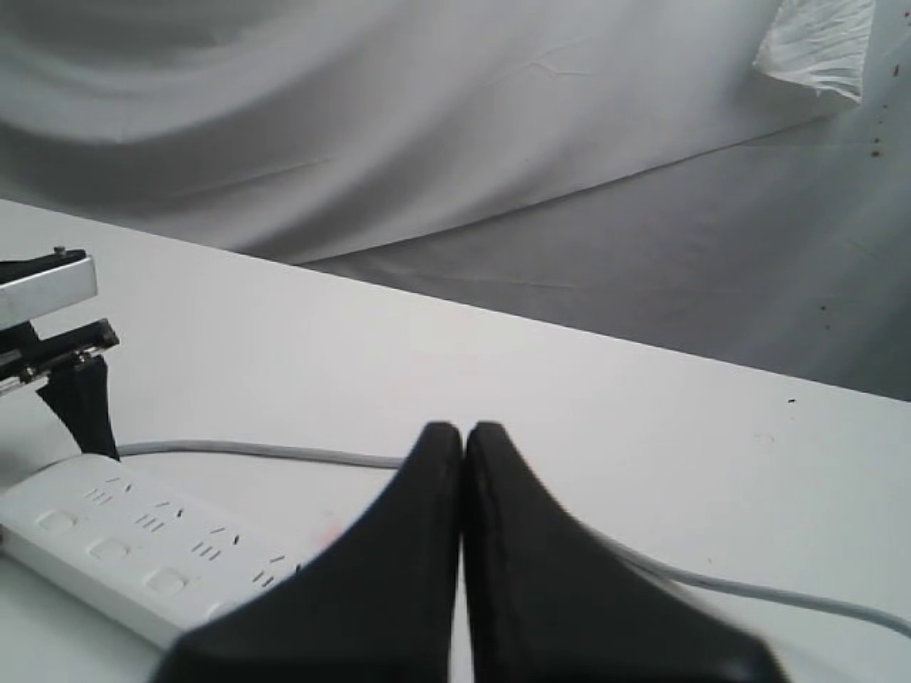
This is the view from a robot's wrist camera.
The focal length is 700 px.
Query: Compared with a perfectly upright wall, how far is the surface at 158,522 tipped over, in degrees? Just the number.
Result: 89
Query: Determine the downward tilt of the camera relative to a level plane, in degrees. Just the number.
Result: 25
